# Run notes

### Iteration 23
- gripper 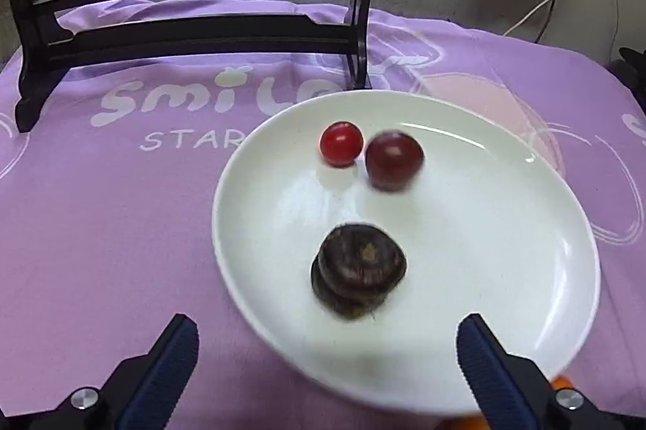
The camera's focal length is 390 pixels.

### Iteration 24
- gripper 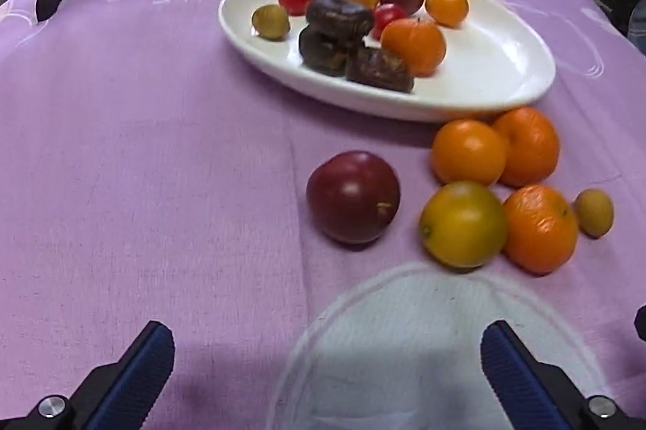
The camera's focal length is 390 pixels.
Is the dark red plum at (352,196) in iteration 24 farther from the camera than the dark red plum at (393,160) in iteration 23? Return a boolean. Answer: False
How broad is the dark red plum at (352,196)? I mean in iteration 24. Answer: 3.9 centimeters.
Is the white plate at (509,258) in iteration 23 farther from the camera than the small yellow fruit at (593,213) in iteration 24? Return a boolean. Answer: True
